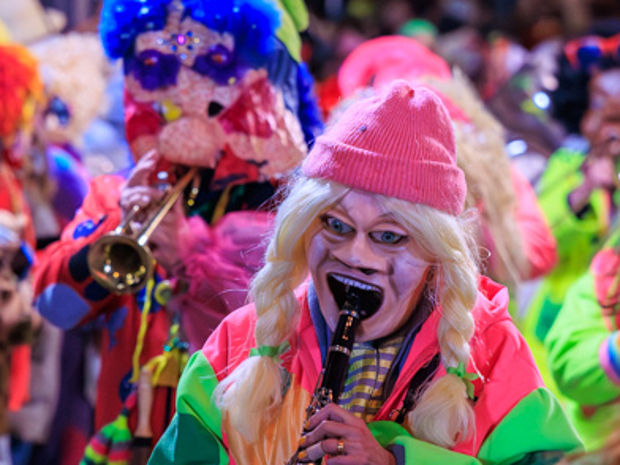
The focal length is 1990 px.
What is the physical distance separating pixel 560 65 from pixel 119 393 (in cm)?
381

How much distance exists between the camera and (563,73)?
7.96 m

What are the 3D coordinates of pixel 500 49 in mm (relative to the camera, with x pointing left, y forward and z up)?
(-1523, 15974, 1458)

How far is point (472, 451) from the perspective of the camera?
3183mm

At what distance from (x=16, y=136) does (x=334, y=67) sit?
31.5 ft

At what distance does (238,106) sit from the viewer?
464cm

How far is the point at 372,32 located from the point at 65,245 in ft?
50.6

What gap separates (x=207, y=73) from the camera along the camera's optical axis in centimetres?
464

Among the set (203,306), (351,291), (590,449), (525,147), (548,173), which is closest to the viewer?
(590,449)

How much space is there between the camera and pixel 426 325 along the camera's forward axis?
3227 millimetres

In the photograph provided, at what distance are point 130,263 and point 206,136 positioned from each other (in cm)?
35

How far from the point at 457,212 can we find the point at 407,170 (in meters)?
0.13

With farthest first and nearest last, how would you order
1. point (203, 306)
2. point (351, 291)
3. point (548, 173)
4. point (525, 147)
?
point (525, 147) → point (548, 173) → point (203, 306) → point (351, 291)

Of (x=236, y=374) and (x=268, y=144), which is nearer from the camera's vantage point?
(x=236, y=374)

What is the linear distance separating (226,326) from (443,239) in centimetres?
45

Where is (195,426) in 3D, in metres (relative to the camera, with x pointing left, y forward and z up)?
(0.19, 3.30, -0.32)

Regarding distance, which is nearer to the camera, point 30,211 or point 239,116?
point 239,116

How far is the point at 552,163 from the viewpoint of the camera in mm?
7404

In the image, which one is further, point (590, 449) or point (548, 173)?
point (548, 173)

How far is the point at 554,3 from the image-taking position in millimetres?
29406

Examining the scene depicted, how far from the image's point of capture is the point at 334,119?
349cm

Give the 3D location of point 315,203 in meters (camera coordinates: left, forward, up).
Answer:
(-0.01, 3.26, 0.05)

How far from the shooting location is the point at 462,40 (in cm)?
1688
